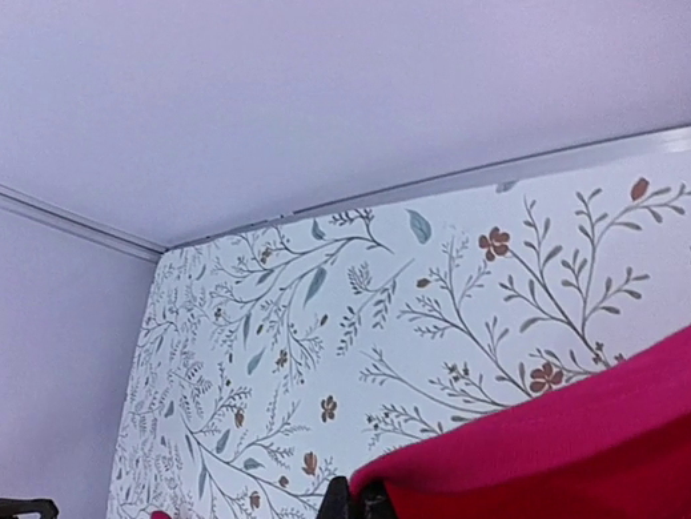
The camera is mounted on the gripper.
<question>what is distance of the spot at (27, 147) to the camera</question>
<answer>Looks like 385 millimetres.</answer>
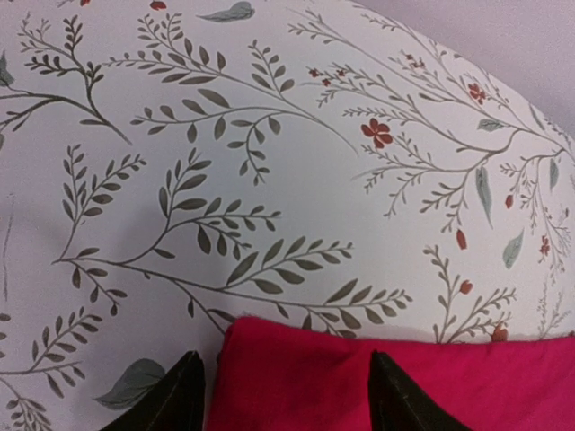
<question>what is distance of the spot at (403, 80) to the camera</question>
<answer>Looks like 143 millimetres.</answer>
